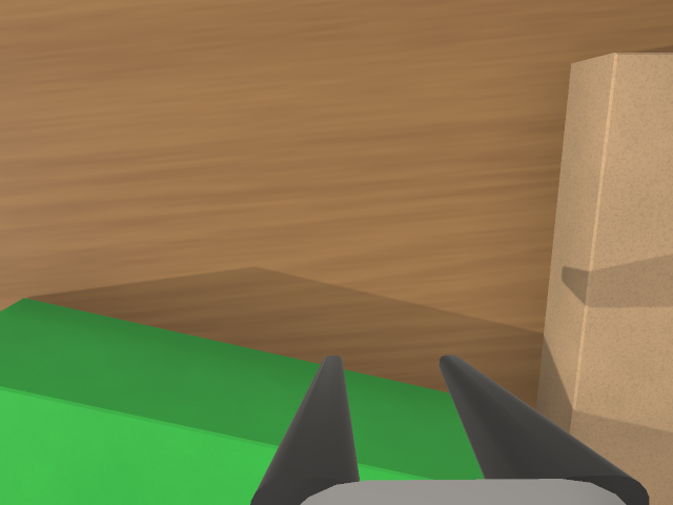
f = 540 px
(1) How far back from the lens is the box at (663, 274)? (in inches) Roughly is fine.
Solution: 8
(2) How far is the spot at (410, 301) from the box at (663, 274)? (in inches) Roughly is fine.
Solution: 4
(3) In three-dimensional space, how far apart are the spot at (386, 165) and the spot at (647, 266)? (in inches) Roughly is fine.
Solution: 4
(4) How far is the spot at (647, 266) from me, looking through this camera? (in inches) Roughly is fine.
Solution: 8
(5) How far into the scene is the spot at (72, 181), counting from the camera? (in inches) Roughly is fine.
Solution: 9
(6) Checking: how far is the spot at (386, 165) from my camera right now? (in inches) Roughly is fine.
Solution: 9
